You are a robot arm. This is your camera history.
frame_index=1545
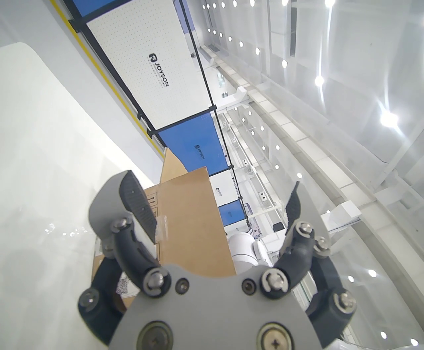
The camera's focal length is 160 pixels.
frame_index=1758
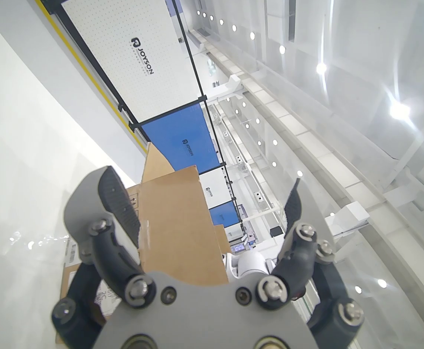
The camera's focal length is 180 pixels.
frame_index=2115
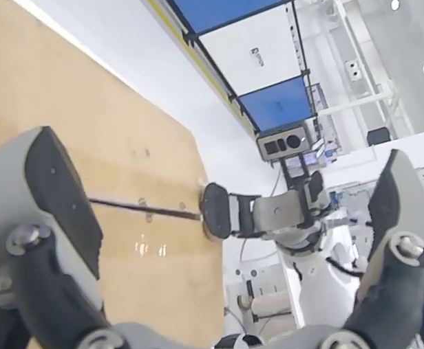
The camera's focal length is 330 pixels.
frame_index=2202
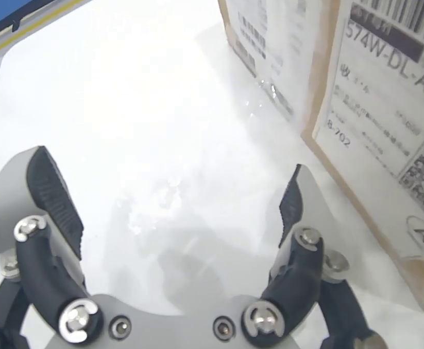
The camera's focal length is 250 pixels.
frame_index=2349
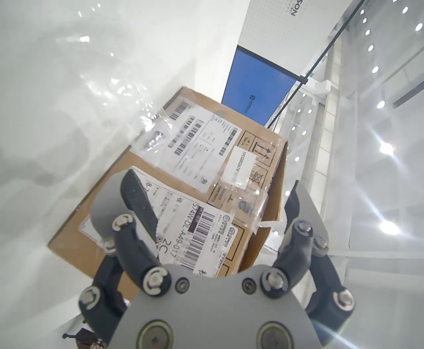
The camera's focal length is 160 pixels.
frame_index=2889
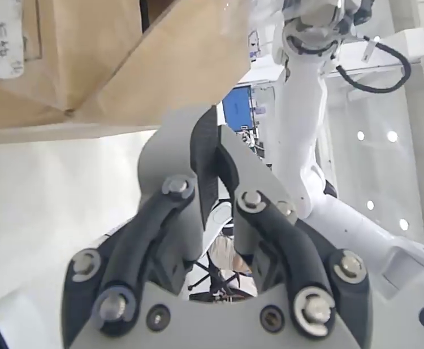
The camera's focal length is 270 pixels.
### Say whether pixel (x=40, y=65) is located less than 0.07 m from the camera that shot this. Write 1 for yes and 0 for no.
0

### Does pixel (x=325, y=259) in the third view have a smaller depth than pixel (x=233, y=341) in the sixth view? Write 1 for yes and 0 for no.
0

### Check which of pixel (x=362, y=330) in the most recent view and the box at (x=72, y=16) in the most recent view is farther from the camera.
box at (x=72, y=16) in the most recent view

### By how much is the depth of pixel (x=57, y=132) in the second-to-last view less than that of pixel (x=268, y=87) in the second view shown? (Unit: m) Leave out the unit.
10.64

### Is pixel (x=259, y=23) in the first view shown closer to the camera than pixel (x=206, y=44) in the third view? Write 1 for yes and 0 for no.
0

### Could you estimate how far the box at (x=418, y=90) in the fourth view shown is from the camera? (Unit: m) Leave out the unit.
0.07

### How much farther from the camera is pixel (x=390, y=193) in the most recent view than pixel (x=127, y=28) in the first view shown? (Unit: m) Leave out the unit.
5.23

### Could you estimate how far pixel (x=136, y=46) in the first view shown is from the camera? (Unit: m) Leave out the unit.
1.76

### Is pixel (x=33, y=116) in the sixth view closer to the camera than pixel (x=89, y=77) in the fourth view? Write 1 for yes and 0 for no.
1

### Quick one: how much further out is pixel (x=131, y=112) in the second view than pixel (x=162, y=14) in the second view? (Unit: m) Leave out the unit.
0.67

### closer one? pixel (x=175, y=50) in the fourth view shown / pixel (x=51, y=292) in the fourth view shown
pixel (x=51, y=292) in the fourth view shown

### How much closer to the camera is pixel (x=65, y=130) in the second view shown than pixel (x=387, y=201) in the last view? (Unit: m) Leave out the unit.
6.46

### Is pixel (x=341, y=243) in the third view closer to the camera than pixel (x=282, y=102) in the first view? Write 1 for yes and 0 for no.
1

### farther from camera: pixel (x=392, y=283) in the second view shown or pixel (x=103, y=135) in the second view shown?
pixel (x=392, y=283) in the second view shown

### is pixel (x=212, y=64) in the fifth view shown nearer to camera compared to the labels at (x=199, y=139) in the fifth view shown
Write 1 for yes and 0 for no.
0

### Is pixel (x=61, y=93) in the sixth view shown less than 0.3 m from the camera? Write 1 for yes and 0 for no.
1

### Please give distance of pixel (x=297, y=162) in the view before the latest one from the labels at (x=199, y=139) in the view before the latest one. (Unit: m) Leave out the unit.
9.27

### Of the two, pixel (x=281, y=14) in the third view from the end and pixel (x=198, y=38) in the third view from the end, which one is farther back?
pixel (x=198, y=38) in the third view from the end

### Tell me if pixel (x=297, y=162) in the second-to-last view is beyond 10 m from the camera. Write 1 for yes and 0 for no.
0

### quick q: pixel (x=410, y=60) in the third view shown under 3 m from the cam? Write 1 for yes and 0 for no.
0

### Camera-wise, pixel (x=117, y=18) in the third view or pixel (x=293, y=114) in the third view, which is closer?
pixel (x=117, y=18) in the third view

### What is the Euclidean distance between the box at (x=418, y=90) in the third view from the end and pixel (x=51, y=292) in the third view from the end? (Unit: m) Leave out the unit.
0.12

